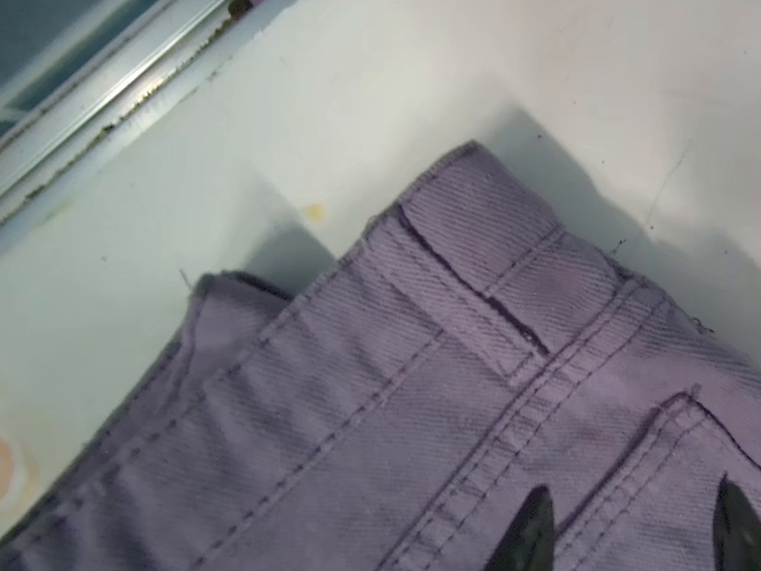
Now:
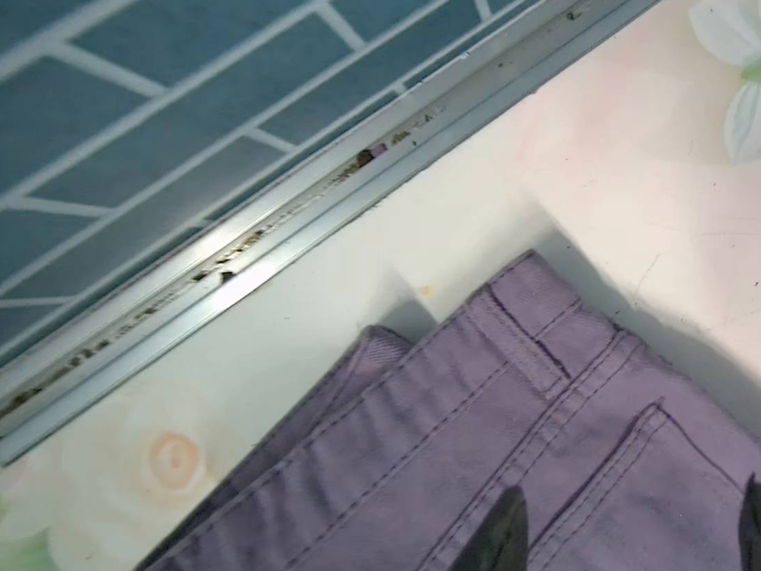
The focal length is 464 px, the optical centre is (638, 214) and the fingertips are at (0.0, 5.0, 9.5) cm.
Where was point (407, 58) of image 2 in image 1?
out of view
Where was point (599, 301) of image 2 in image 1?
[593, 227]
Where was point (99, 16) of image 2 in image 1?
out of view
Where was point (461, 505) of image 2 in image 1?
[383, 547]
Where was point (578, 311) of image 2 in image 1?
[555, 248]
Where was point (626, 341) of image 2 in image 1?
[637, 298]
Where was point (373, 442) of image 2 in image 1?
[225, 463]
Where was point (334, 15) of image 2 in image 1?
out of view
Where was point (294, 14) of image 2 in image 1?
out of view
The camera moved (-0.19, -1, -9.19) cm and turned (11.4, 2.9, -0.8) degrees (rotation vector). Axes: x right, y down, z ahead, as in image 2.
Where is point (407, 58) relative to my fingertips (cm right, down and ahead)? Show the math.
In image 1: out of view, so can't triangulate
Depth by eye ≈ 22.3 cm
Right of the camera ≈ -11.1 cm
Down from the camera ≈ -7.1 cm
From the fingertips = (right, down, depth) − fingertips = (-11.1, -7.1, 22.3) − (0.0, 5.0, 9.5) = (-11.1, -12.1, 12.8) cm
Between the fingers? no
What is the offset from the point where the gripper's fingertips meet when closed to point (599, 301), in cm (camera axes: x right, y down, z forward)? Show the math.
In image 1: (593, 227)
Lens distortion: small
Without the rotation = (593, 227) rotated by (-11.4, -2.9, 0.8) degrees = (567, 321)
Disparity in x = 567 − 599 = -32 px
Pixels from centre = 567 − 638 = -71 px
Depth = (focal length × move right − pixels from centre × move ahead) ÷ disparity = (464 × (-0.19) − (-71) × (-9.19)) ÷ (-32) = (-88.16 − 652.49) ÷ (-32) = -740.65 ÷ (-32) = 23.1 cm
Right of the camera ≈ -1.9 cm
Down from the camera ≈ 4.0 cm
From the fingertips = (right, down, depth) − fingertips = (-1.9, 4.0, 23.1) − (0.0, 5.0, 9.5) = (-1.9, -1.0, 13.6) cm
Between the fingers? no
